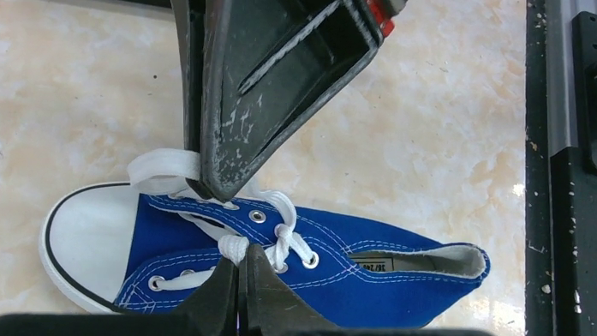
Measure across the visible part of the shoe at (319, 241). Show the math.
Real span ≈ 24.3 cm
Edge pixels: (44, 225), (484, 252)
Span in pixels = √((484 - 44)² + (252 - 225)²) = 441 px
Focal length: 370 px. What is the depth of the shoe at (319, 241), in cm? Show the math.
Depth = focal length · real span / span in pixels = 370 · 24.3 / 441 = 20.4 cm
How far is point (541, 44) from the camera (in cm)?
39.0
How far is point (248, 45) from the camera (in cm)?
12.2
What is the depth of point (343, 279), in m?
0.202
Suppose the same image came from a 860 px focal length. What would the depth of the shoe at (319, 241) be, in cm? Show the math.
Depth = focal length · real span / span in pixels = 860 · 24.3 / 441 = 47.4 cm
